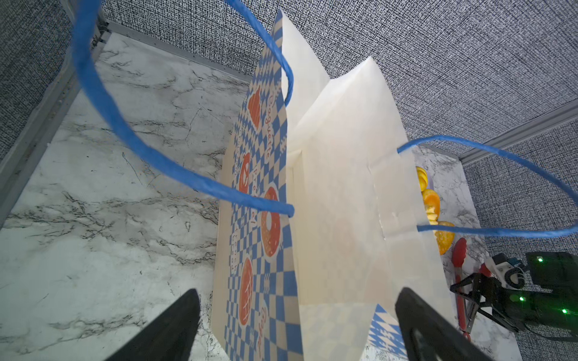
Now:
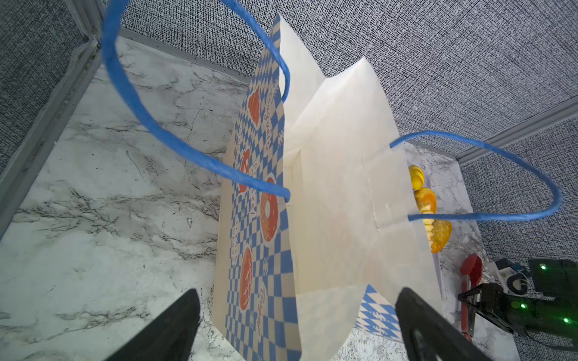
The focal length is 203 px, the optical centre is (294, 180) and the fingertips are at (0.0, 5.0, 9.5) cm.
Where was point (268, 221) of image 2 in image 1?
[269, 234]
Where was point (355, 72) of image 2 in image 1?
[360, 73]
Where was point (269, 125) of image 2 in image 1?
[270, 130]
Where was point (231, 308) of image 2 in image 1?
[230, 319]
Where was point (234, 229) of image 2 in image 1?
[234, 236]
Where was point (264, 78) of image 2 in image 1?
[265, 79]
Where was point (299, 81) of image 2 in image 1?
[303, 82]
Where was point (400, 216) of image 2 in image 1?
[408, 226]
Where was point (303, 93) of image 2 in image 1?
[307, 95]
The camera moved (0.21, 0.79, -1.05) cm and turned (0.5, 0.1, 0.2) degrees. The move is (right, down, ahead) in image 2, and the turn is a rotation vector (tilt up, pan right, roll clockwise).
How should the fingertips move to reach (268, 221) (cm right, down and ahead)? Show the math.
In image 1: (269, 234)
Lens distortion: small
Corrected for the turn = (269, 234) rotated by (-0.5, -0.1, -0.2) degrees = (269, 236)
Parallax in y = 236 - 221 = 15 px
Pixels from centre = 236 - 180 = 56 px
Depth = (focal length * move down - pixels from centre * move ahead) / parallax = (203 * 0.79 - 56 * (-1.05)) / 15 = (160.37 - (-58.8)) / 15 = 219.17 / 15 = 14.6 cm
Right of the camera ~ -1.9 cm
Down from the camera ~ 2.8 cm
From the fingertips = (right, down, depth) - fingertips = (-1.9, 2.8, 14.6) - (0.0, 5.0, 9.5) = (-1.9, -2.2, 5.1) cm
Is that point where the fingertips would close? no
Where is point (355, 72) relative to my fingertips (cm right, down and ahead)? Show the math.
In image 1: (360, 73)
Lens distortion: small
Corrected for the turn = (360, 73) rotated by (-0.5, -0.1, -0.2) degrees = (359, 75)
Parallax in x = 359 - 355 = 4 px, too small to triangulate
Estimated depth ~ 24.8 cm
Right of the camera ~ 7.5 cm
Down from the camera ~ -12.4 cm
From the fingertips = (right, down, depth) - fingertips = (7.5, -12.4, 24.8) - (0.0, 5.0, 9.5) = (7.5, -17.4, 15.3) cm
Is that point where the fingertips would close? no
